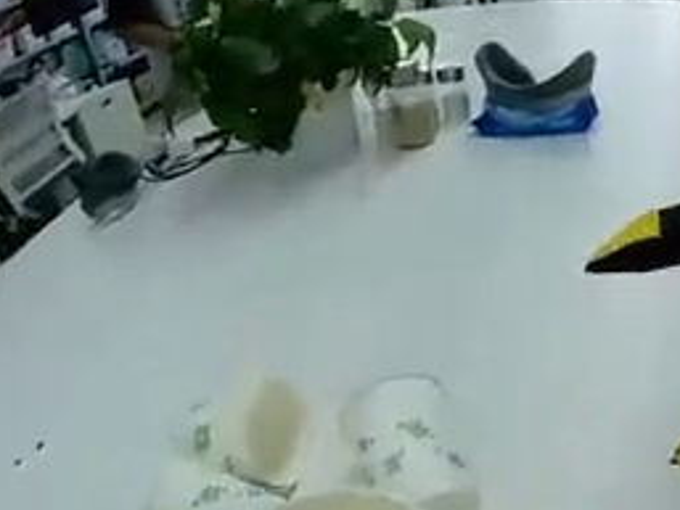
So how far is the point at column 175, row 17 from the point at column 255, row 352? Use m. Leave out the unit.
1.269
Need depth of the point at column 302, row 482 from the camera. Use m. Leave out the unit.
0.374
distance camera the point at column 175, row 17
Use m. Leave out the unit.
1.445
Work out how far the point at column 424, row 281 is from the point at column 334, row 54. Use m. Leave out the unit.
0.381
Camera-wise, the point at column 334, row 54 or the point at column 255, row 352, which is closer?
point at column 255, row 352
what depth is the point at column 424, row 281 at
Use m. Leave out the unit.
0.525
The point at column 223, row 56 is how far from the camera? Use m. Leave out the unit.
0.690
depth from camera for the point at column 406, row 167
Use m. Leave out the unit.
0.755
